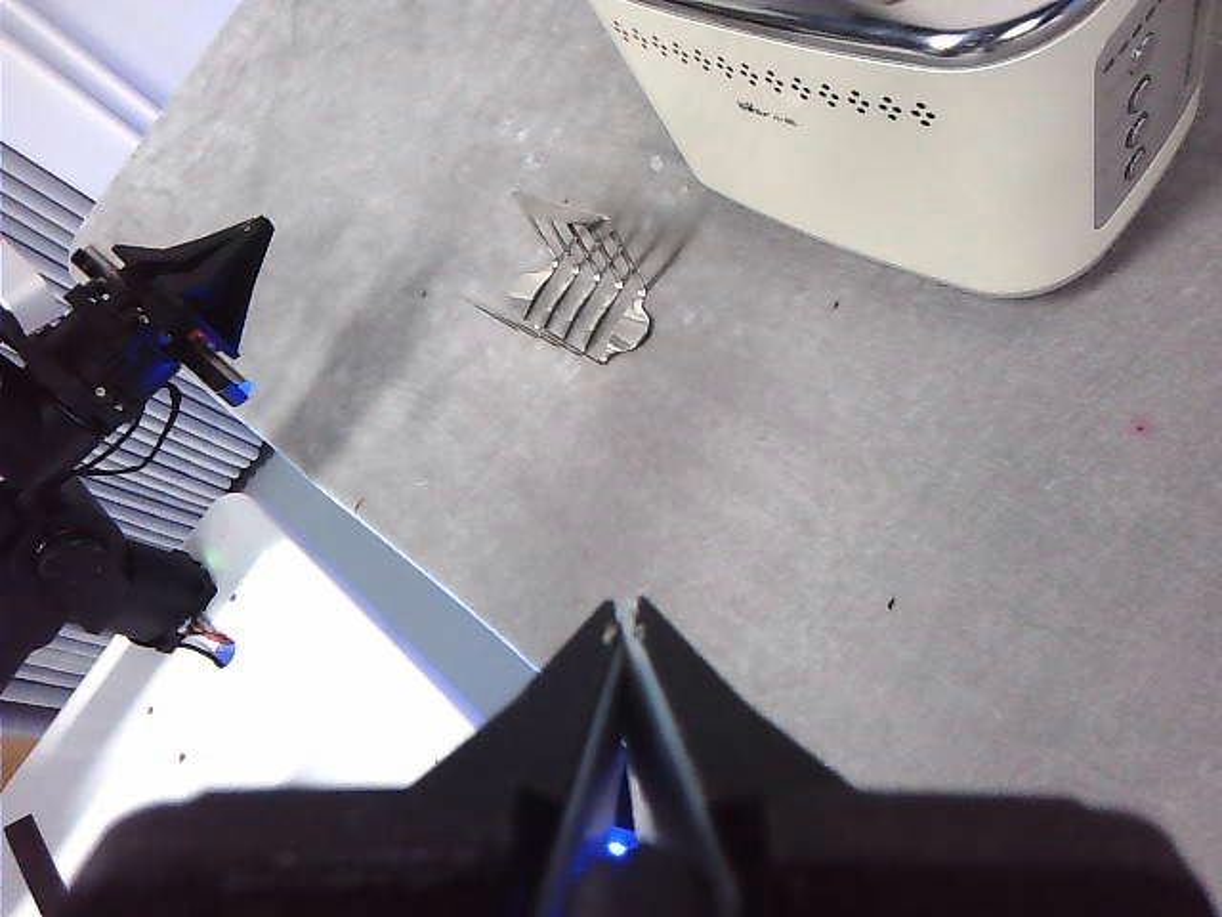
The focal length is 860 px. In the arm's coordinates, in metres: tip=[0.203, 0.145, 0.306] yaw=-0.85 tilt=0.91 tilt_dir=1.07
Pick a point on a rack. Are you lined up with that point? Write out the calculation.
Rack: pixel (583, 285)
Spot straight below the gripper: (893, 817)
Offset right in the picture: about -0.150 m
Offset up in the picture: about 0.311 m
Picture right, in the arm's axes = (cos(yaw), sin(yaw)) = (cos(-0.85), sin(-0.85)) = (0.660, -0.751)
Picture up, in the arm's axes = (-sin(yaw), cos(yaw)) = (0.751, 0.660)
Move = offset right * picture right + offset up * picture up = -0.150 * (0.660, -0.751) + 0.311 * (0.751, 0.660) = (0.135, 0.318) m
Goal = tip + move = (0.203, 0.145) + (0.135, 0.318) = (0.338, 0.463) m
Length of the move = sqrt(0.135^2 + 0.318^2) = 0.345 m
Lined up (within 0.02 m)? 0.345 >= 0.02, so no
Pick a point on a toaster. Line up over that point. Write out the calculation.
Toaster: pixel (936, 115)
Spot straight below the gripper: (893, 817)
Offset right in the picture: about 0.062 m
Offset up in the picture: about 0.219 m
Picture right, in the arm's axes = (cos(yaw), sin(yaw)) = (cos(-0.85), sin(-0.85)) = (0.660, -0.751)
Picture up, in the arm's axes = (-sin(yaw), cos(yaw)) = (0.751, 0.660)
Move = offset right * picture right + offset up * picture up = 0.062 * (0.660, -0.751) + 0.219 * (0.751, 0.660) = (0.205, 0.098) m
Goal = tip + move = (0.203, 0.145) + (0.205, 0.098) = (0.408, 0.243) m
Length of the move = sqrt(0.205^2 + 0.098^2) = 0.227 m
Lined up before moving (within 0.02 m)? 0.227 >= 0.02, so no
